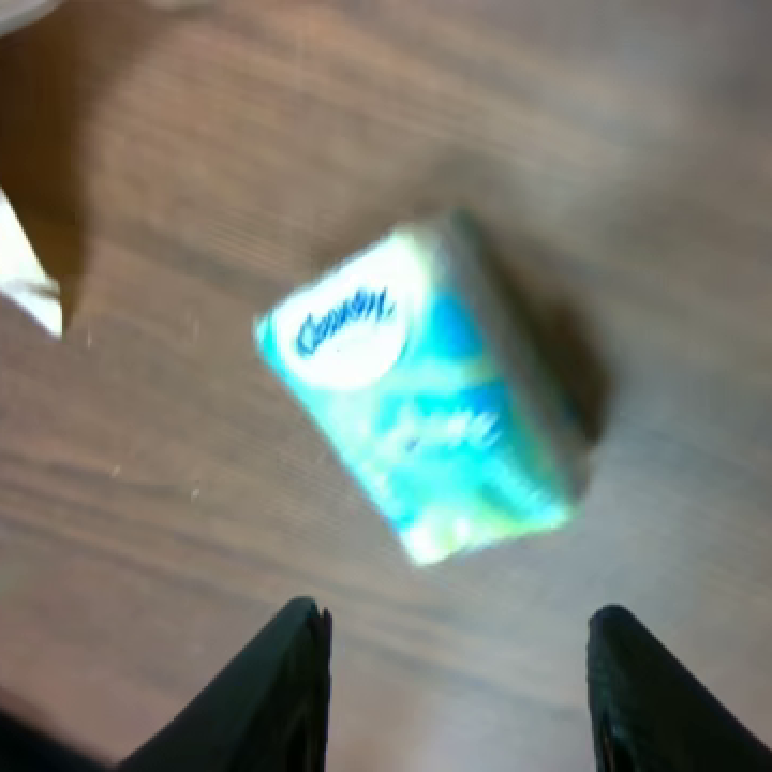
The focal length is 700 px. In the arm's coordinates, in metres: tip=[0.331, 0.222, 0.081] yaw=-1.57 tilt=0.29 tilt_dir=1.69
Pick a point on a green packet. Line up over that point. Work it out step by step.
Green packet: at (399, 352)
Spot straight below the gripper: (580, 372)
Offset right in the picture ~ -0.033 m
Offset up in the picture ~ 0.014 m
Picture right, in the arm's axes = (cos(yaw), sin(yaw)) = (cos(-1.57), sin(-1.57)) = (0.001, -1.000)
Picture up, in the arm's axes = (-sin(yaw), cos(yaw)) = (1.000, 0.001)
Move = offset right * picture right + offset up * picture up = -0.033 * (0.001, -1.000) + 0.014 * (1.000, 0.001) = (0.014, 0.033) m
Goal = tip + move = (0.331, 0.222) + (0.014, 0.033) = (0.345, 0.255) m
Length of the move = sqrt(0.014**2 + 0.033**2) = 0.036 m
Lined up before the move (within 0.02 m)? 0.036 >= 0.02, so no
